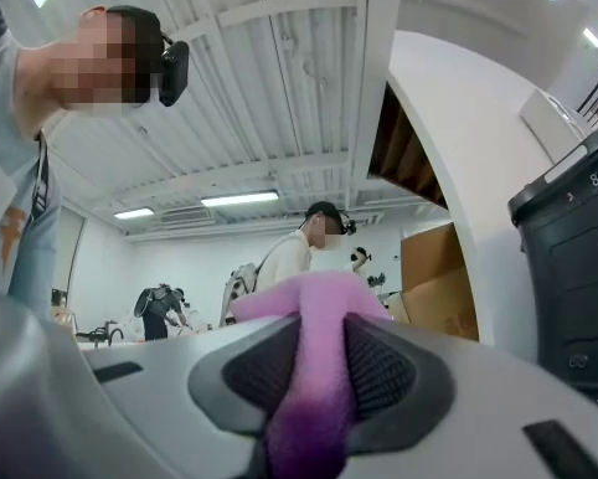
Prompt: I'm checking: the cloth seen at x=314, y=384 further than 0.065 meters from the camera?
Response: yes

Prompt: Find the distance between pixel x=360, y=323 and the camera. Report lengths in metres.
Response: 0.09 meters

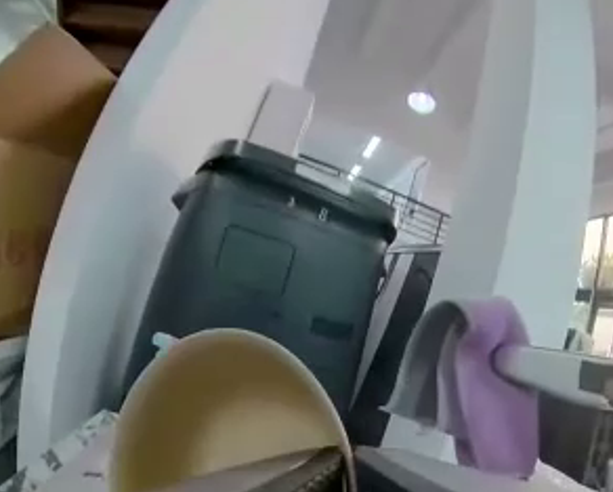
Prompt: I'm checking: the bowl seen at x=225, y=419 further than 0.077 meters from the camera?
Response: yes

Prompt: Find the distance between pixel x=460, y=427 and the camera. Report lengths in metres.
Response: 0.17 meters

